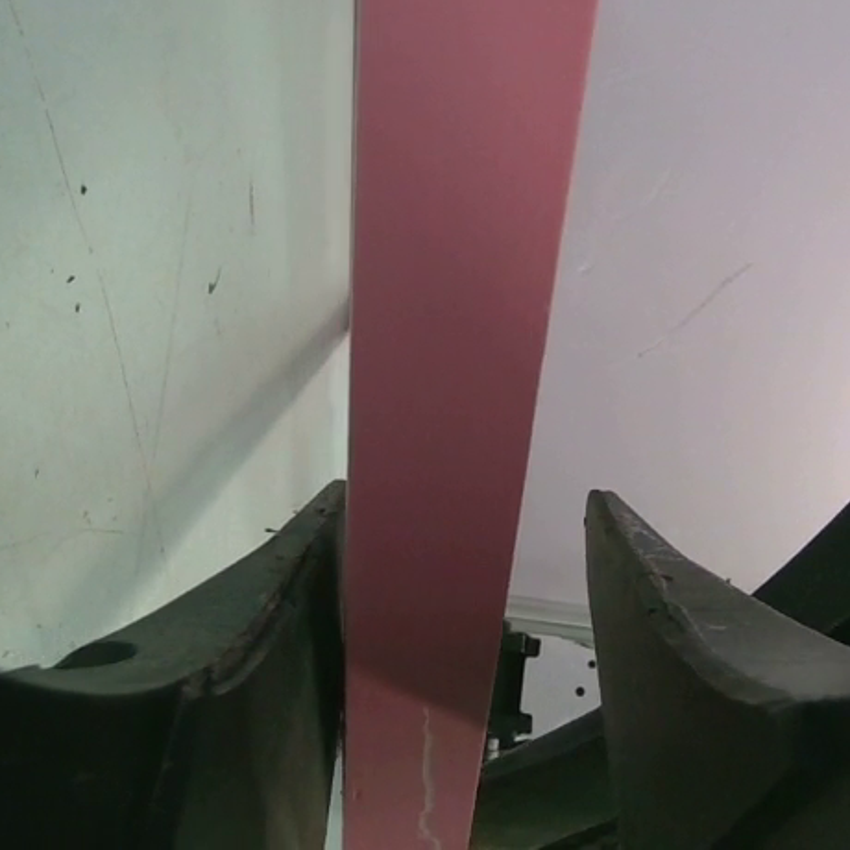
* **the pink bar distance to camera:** 7 centimetres.
